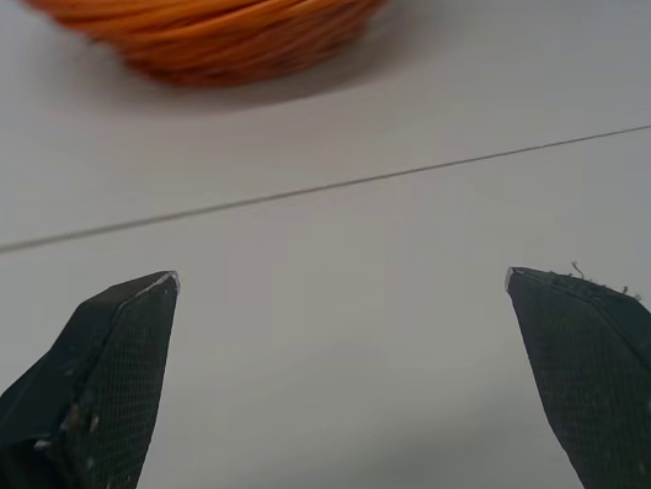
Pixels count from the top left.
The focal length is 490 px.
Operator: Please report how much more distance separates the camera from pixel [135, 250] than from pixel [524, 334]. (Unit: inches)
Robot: 4 in
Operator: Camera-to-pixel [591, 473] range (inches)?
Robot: 3 in
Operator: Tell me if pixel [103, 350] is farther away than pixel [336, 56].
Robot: no
